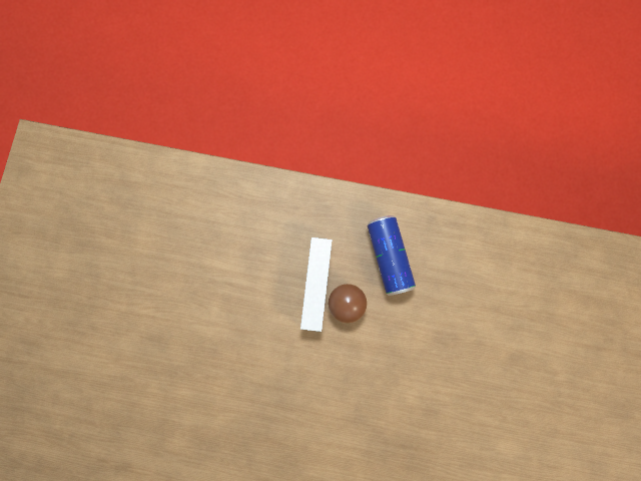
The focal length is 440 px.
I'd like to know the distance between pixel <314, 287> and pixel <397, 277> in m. 0.14
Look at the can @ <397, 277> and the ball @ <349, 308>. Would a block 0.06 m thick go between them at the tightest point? no
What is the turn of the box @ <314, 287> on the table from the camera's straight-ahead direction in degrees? 7
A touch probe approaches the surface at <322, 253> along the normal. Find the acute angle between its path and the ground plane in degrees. 90
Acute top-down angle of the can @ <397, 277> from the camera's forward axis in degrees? 14
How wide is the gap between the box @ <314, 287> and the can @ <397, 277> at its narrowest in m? 0.07
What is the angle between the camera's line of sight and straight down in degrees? 8
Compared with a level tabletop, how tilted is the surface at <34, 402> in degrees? 0
